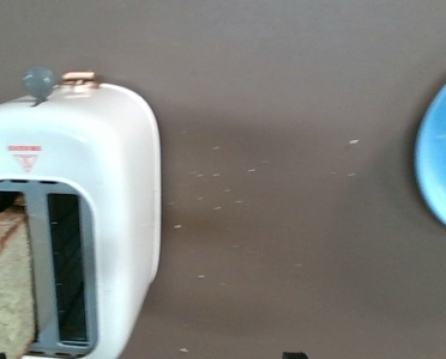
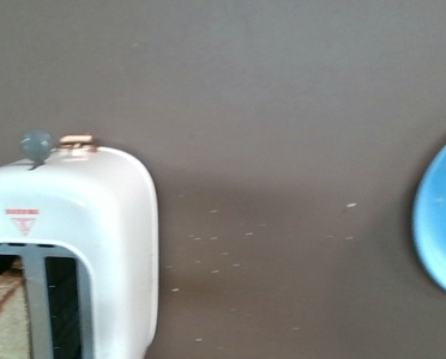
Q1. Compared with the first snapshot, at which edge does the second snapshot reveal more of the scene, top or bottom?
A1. top

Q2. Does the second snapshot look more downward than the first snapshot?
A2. no

